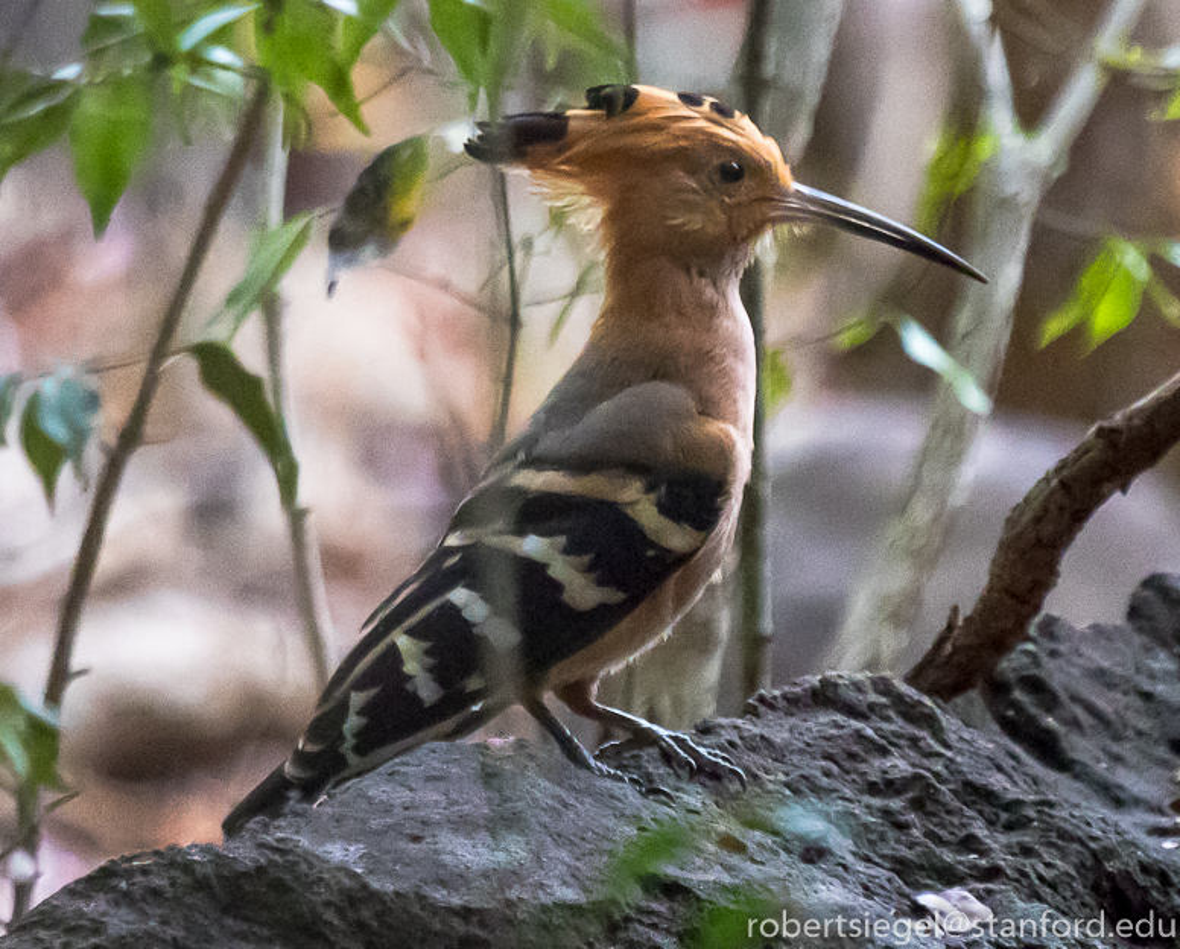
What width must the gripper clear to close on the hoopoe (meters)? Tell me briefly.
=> Something like 0.058 m.
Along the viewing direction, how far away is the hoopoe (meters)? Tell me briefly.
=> It's roughly 0.437 m from the lens.
